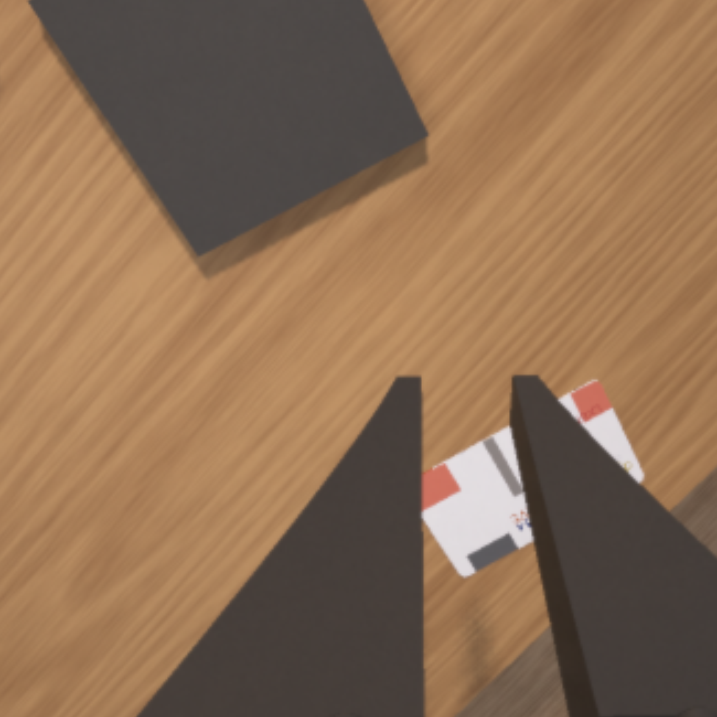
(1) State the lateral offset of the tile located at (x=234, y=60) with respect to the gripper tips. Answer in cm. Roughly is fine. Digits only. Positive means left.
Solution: 6
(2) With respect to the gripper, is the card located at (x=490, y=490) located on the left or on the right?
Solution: right
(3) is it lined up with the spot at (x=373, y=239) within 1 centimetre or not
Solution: no
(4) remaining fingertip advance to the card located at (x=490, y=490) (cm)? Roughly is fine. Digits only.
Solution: 9
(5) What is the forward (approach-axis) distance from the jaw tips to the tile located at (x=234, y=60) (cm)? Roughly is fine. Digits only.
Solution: 9
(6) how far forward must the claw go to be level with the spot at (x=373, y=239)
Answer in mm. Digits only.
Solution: 94
